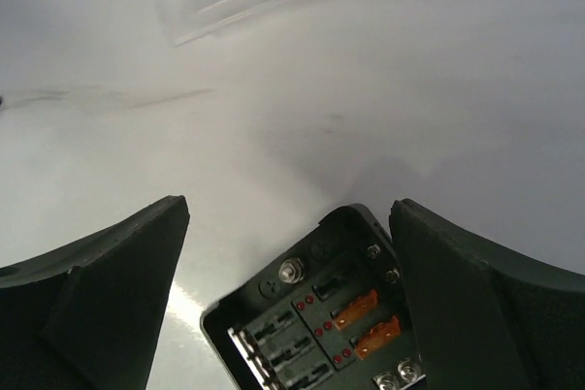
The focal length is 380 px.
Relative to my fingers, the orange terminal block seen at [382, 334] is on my right.
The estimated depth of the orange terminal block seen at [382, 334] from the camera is 153 mm.
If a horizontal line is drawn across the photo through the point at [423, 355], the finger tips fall above it.
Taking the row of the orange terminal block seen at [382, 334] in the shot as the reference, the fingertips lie above it.
